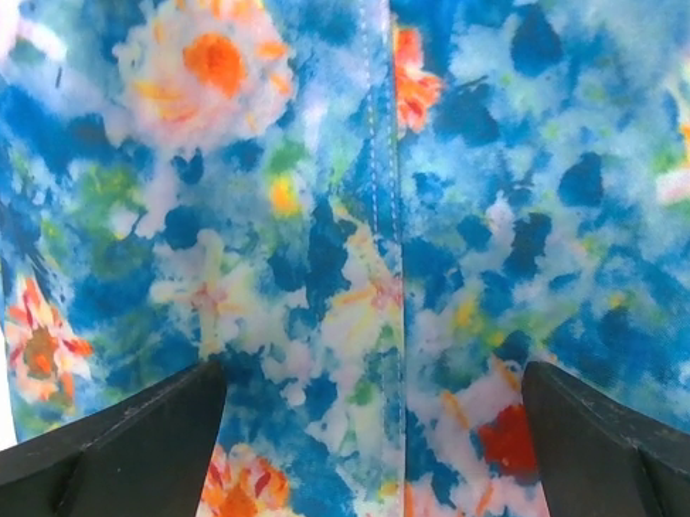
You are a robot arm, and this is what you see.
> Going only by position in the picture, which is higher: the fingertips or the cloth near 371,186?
The cloth near 371,186.
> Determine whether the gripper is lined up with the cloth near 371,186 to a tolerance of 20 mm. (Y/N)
N.
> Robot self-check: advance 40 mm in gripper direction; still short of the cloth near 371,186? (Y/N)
N.
